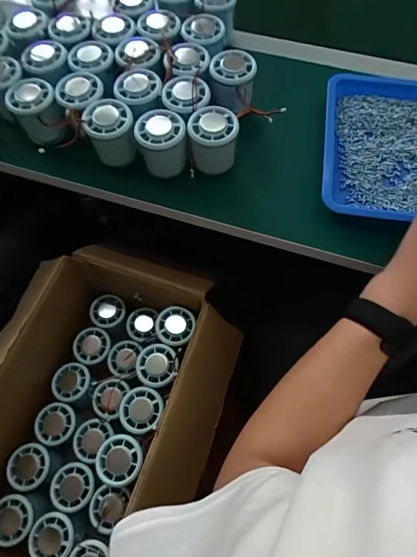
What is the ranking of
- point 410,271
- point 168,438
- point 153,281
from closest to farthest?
point 410,271, point 168,438, point 153,281

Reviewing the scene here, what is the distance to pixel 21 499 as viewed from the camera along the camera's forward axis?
48.0 cm

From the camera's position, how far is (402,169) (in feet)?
1.458

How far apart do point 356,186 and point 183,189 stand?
212mm

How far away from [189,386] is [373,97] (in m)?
0.443

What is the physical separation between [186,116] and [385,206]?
0.255 meters

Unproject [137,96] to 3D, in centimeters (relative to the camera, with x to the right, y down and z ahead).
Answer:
(-8.5, -21.7, 43.4)

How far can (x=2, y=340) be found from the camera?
0.533m

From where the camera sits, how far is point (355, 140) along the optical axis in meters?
0.464

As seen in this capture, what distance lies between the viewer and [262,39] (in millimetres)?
558

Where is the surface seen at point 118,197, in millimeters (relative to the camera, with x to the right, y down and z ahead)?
(-112, -101, 453)

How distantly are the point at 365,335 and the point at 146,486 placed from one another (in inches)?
10.30

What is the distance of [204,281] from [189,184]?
0.455 ft

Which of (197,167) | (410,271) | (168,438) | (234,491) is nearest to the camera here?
(234,491)

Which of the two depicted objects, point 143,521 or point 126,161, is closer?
point 143,521

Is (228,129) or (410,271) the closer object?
(410,271)

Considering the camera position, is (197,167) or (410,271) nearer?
(410,271)

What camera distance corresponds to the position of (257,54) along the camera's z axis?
0.548 m

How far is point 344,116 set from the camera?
47.6 centimetres

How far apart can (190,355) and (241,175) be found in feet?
0.764

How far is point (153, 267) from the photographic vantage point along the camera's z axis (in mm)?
523

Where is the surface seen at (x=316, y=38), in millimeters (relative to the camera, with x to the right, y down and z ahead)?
(260, -576, 875)

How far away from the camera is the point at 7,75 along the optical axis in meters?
0.455
